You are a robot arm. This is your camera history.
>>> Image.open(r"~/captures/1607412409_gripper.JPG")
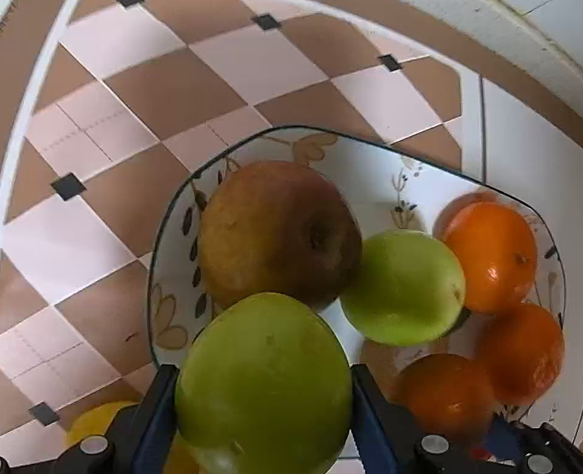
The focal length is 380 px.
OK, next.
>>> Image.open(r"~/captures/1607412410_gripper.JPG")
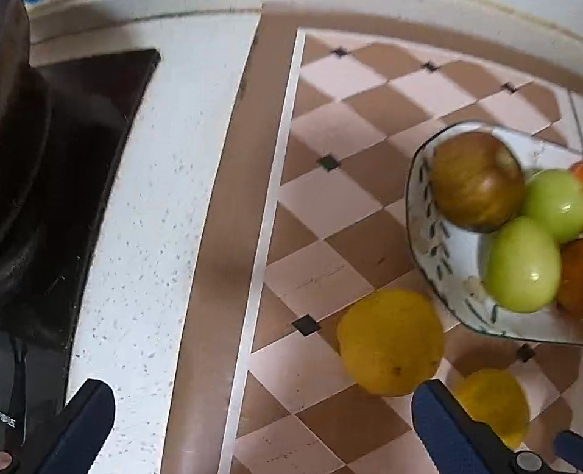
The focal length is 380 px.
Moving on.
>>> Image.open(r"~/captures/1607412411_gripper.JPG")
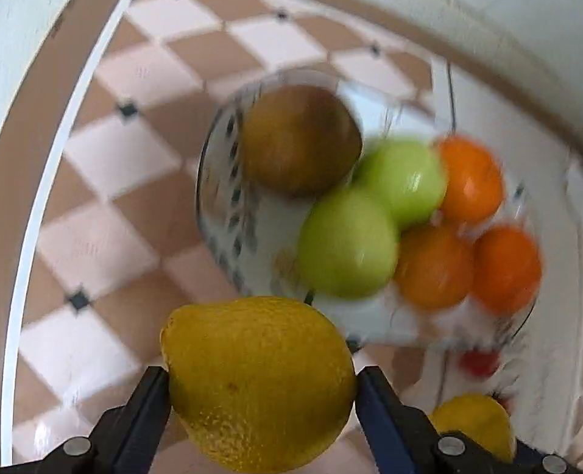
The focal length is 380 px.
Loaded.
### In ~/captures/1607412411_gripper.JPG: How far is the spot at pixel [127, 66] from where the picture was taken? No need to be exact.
0.22 meters

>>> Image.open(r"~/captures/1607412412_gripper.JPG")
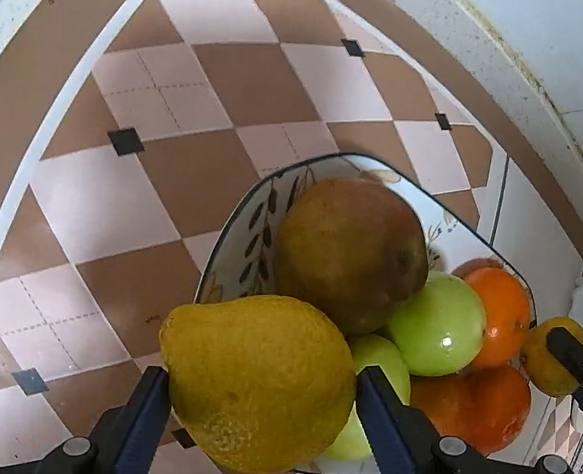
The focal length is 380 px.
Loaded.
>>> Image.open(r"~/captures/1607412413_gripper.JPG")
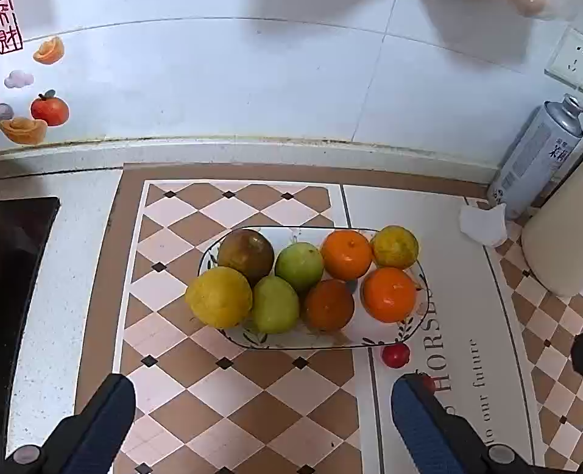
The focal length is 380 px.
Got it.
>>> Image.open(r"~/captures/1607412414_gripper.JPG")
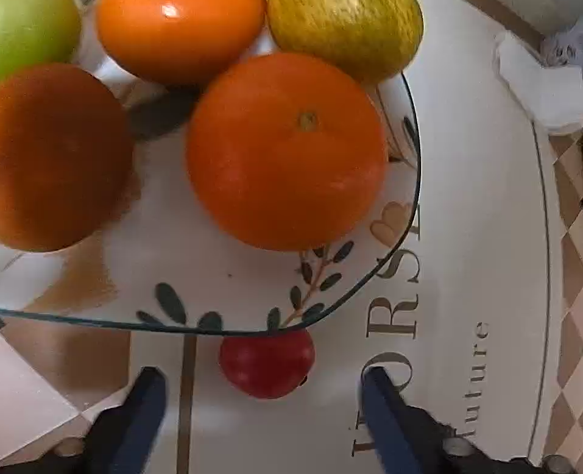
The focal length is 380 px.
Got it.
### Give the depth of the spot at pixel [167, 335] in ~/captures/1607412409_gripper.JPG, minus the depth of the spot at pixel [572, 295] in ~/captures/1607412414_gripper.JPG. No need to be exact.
-0.08 meters

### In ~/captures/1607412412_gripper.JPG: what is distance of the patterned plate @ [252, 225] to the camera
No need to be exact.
0.16 meters

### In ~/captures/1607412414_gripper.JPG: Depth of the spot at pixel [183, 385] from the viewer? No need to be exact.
0.13 meters

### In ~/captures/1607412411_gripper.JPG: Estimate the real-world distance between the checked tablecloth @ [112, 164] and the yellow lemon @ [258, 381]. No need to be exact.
0.17 meters

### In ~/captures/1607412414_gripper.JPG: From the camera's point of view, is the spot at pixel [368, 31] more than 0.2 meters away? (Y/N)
N

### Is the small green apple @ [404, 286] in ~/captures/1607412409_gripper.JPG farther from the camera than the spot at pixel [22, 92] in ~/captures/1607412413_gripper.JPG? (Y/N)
N

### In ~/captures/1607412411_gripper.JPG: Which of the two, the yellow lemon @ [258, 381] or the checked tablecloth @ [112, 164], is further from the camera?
The checked tablecloth

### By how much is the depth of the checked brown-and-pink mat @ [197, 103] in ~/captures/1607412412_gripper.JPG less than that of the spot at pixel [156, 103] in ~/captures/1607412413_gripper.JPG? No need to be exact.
0.29 meters

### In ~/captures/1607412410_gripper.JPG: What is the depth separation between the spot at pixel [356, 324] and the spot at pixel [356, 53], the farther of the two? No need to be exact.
0.11 meters

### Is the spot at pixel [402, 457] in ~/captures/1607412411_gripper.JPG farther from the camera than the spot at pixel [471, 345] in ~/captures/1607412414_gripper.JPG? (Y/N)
N

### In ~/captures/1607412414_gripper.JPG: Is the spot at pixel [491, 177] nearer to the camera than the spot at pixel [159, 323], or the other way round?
The spot at pixel [159, 323]

